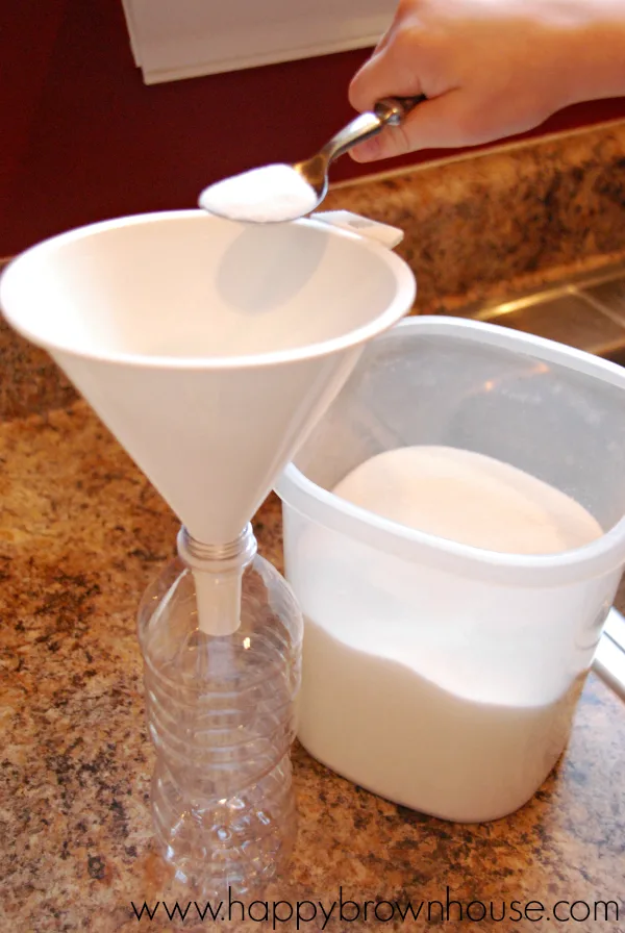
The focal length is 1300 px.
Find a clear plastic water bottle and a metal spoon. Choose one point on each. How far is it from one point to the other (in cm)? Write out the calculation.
Clear plastic water bottle: pixel (223, 720), depth ≈ 62.0 cm
Metal spoon: pixel (299, 176), depth ≈ 51.6 cm
Offset across the image ≈ 24.0 cm
Depth offset = 62.0 - 51.6 = 10.4 cm
Straight-line distance = √(offset across the image² + depth offset²) = √(24.0² + 10.4²) = 26.2 cm
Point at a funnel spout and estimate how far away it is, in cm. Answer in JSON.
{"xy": [218, 578], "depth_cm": 52.2}
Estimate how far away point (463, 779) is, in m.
0.581
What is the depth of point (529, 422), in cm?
68.1
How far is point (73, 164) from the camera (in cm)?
71.0
